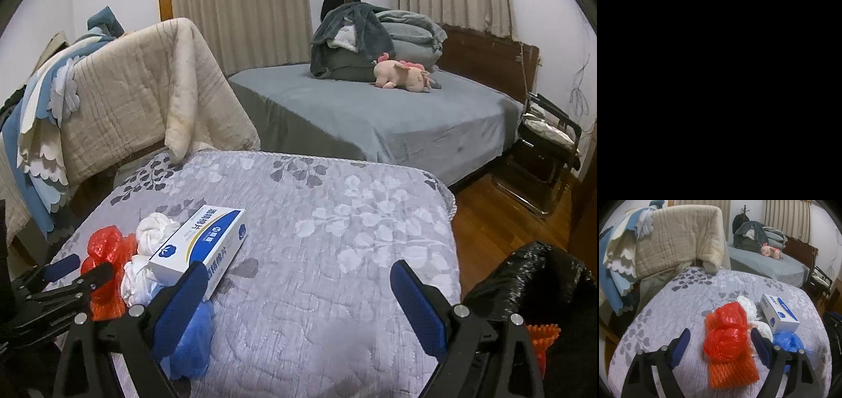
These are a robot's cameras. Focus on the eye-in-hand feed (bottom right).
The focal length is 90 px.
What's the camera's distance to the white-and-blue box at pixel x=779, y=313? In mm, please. Around 140 mm.
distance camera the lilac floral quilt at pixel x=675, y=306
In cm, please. Around 20.2 cm.
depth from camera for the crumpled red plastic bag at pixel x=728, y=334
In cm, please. Around 10.2 cm.
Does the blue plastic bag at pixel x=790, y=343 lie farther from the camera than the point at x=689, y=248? No.
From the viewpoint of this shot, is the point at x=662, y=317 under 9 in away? Yes.
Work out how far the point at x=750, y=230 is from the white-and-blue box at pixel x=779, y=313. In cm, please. Around 136.4 cm.
